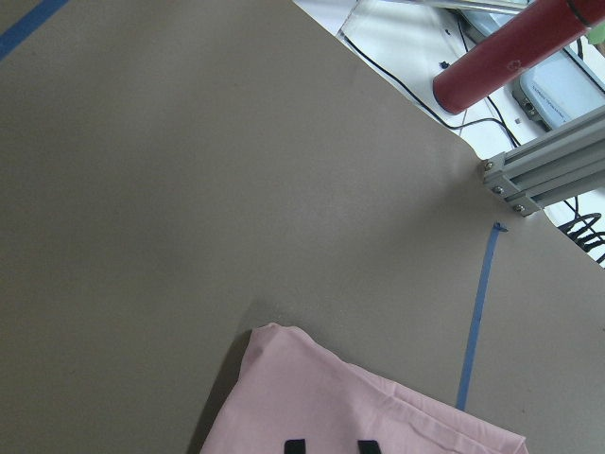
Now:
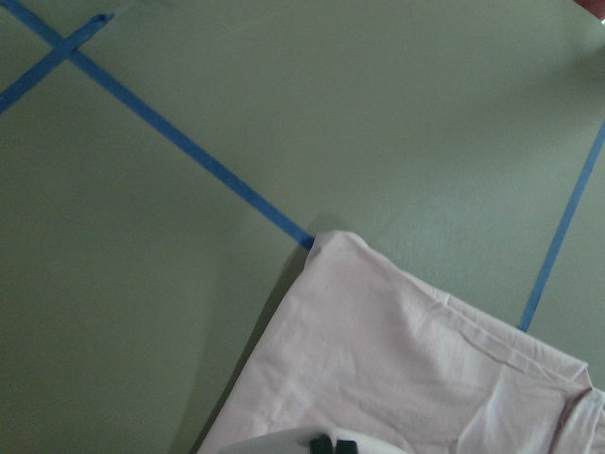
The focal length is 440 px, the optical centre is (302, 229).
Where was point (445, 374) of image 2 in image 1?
out of view
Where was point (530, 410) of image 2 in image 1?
out of view
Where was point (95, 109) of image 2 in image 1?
out of view
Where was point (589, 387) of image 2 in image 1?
out of view
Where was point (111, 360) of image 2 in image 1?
out of view
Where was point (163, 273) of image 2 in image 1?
out of view
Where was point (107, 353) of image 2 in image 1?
out of view
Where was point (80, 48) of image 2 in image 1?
out of view
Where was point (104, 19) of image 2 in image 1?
out of view
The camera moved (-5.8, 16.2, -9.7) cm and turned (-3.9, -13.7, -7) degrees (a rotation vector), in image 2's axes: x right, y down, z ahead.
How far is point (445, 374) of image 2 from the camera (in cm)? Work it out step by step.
Same point in image 1: out of view, so can't triangulate
Depth ≈ 34.2 cm
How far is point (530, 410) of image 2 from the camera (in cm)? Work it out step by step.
Same point in image 1: out of view, so can't triangulate
Depth ≈ 36.0 cm
